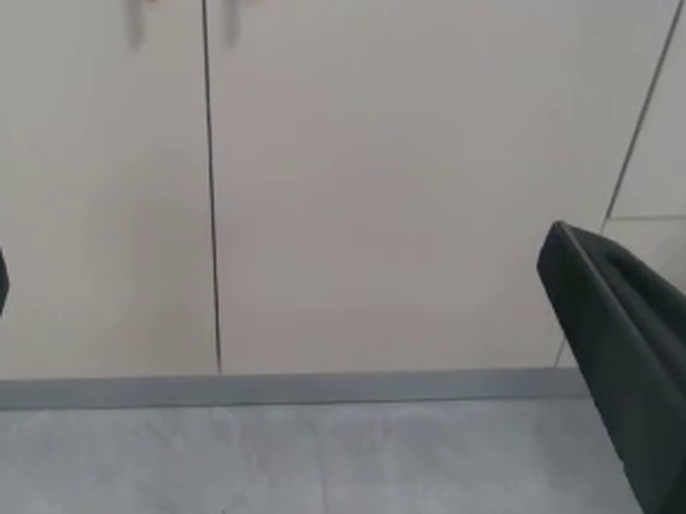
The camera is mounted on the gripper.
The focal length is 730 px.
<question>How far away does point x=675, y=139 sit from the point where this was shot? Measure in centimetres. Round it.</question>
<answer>78 centimetres from the camera.</answer>
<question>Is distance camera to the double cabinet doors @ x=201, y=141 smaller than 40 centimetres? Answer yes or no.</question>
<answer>No.</answer>
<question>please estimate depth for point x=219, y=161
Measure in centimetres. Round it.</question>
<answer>Roughly 72 centimetres.</answer>
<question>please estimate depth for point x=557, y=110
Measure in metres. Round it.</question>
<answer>It's 0.74 metres away.</answer>
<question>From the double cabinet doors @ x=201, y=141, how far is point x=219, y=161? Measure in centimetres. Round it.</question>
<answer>The distance is about 3 centimetres.</answer>
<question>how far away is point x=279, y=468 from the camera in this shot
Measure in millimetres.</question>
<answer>Looks like 941 millimetres.</answer>
